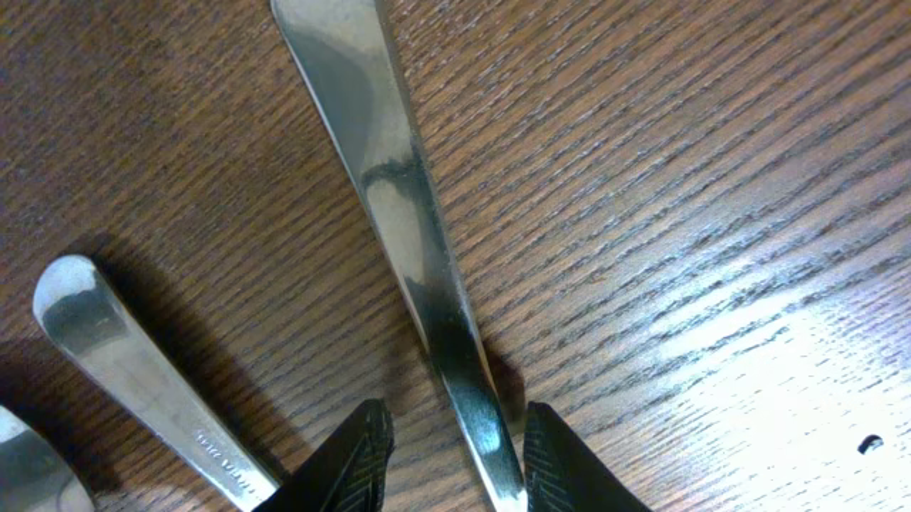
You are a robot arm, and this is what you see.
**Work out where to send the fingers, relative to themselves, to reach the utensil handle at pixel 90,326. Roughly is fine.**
I'd say 3 inches to the left, 1 inch up and 0 inches forward.

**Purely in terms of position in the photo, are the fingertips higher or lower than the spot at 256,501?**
In the photo, the fingertips appear higher than the spot at 256,501.

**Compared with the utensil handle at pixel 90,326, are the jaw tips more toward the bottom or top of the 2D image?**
The jaw tips are nearer the bottom of the 2D image than the utensil handle at pixel 90,326.

